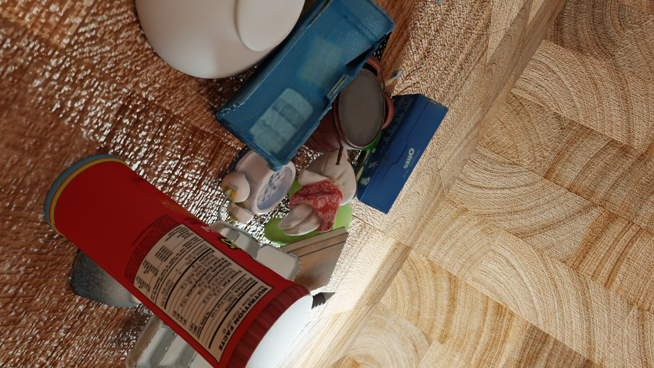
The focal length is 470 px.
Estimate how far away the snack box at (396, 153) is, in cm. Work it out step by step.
Opposite edges: (423, 95), (361, 203)
Actual size ≈ 22.4 cm
Size in the image = √((423 − 361)² + (203 − 95)²) = 125 px
Depth = focal length × actual size / size in the image = 470 × 22.4 / 125 = 84.2 cm
